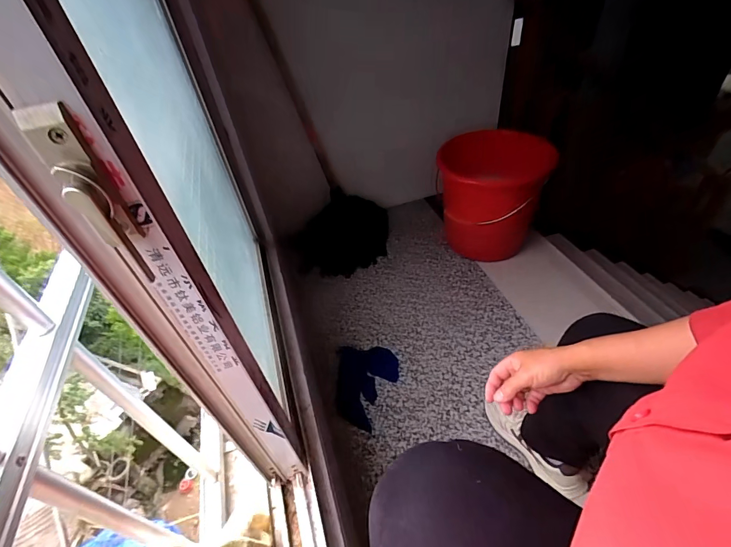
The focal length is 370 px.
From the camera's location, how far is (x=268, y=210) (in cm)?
136.9

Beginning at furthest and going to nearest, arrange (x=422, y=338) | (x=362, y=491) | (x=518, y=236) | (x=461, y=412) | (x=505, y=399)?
(x=518, y=236) → (x=422, y=338) → (x=461, y=412) → (x=362, y=491) → (x=505, y=399)

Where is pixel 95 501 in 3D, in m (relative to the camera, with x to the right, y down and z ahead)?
(-0.223, 0.189, 0.308)

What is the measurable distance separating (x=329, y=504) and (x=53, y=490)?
1.186 ft

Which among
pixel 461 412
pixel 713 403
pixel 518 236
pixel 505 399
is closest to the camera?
pixel 713 403

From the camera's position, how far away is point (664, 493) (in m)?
0.183

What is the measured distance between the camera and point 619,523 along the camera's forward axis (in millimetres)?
196

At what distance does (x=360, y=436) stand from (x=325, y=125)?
1.028 meters

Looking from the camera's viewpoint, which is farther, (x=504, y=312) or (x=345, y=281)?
(x=345, y=281)

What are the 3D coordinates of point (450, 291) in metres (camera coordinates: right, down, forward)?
(0.287, 0.059, 1.260)

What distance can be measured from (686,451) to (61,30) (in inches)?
14.84

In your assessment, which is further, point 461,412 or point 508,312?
point 508,312

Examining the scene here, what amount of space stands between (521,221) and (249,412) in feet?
3.434

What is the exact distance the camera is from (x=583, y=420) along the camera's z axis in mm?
598

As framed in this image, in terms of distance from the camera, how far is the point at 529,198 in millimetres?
1102

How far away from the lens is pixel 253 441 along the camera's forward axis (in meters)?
0.451

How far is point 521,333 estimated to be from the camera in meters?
1.105

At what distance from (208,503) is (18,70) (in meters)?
0.575

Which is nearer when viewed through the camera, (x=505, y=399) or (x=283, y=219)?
(x=505, y=399)

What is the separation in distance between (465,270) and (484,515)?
110.6 centimetres

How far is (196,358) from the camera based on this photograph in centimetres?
33.5

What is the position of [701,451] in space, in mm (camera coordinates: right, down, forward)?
(159, 84, 176)

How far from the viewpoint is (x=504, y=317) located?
115.7 cm
